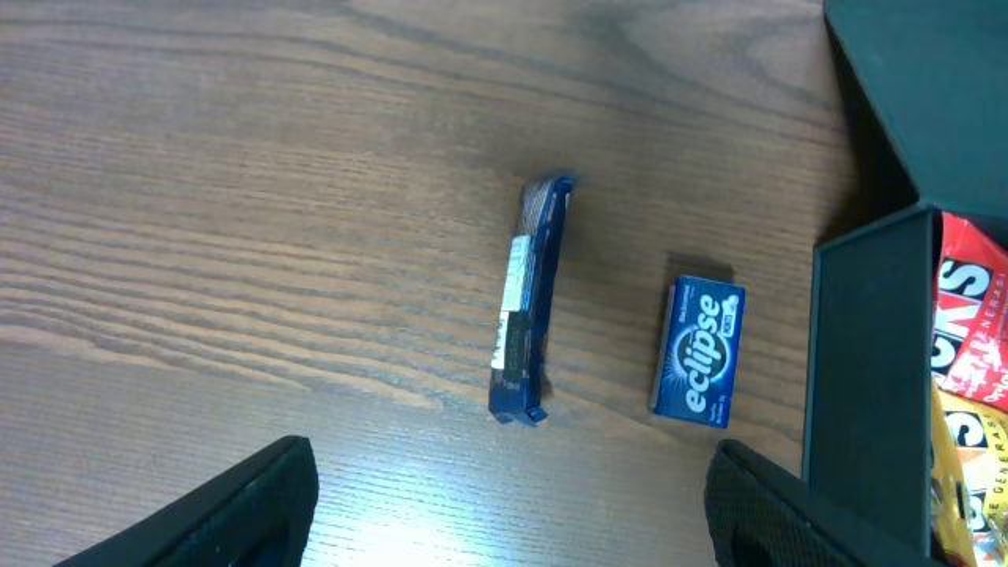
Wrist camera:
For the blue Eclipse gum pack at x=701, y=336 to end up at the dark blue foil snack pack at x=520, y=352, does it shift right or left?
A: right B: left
B
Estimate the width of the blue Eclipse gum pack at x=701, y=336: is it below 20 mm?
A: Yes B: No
B
